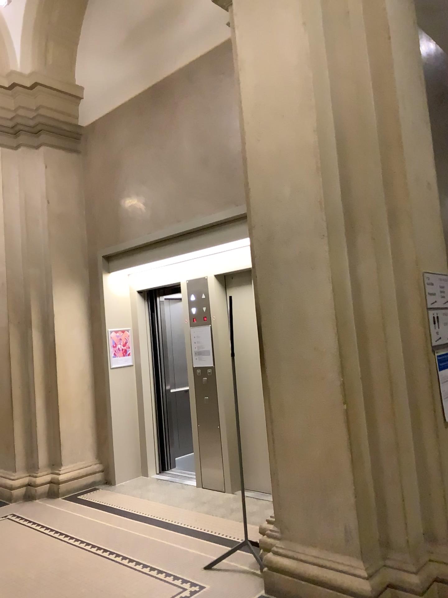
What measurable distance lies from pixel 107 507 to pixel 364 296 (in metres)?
3.37

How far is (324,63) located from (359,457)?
2.30 meters

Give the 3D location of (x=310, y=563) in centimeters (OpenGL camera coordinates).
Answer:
(49, -151, -278)

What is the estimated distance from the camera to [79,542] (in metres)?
3.92

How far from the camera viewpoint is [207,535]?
12.7ft

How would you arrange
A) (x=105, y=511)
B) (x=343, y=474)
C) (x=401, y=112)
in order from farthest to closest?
(x=105, y=511), (x=401, y=112), (x=343, y=474)

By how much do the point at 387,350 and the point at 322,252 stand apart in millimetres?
673

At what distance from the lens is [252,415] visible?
189 inches

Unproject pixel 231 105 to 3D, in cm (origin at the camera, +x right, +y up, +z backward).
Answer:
(7, 167, -444)

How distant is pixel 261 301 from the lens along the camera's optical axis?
311cm

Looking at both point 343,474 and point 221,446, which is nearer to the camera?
point 343,474

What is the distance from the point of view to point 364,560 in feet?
8.79

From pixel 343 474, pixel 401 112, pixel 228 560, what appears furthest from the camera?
pixel 228 560

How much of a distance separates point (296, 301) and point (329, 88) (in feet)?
4.20

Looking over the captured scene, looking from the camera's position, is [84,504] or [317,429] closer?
[317,429]

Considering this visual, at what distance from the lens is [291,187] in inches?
117

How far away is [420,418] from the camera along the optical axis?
2846mm

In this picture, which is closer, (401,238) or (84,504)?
(401,238)

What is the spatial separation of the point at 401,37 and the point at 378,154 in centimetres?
78

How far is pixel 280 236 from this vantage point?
9.91 feet

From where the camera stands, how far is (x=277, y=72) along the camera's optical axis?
10.00 feet

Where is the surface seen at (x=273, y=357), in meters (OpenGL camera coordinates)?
(0.30, -0.39, -3.02)

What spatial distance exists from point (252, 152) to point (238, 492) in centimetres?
330
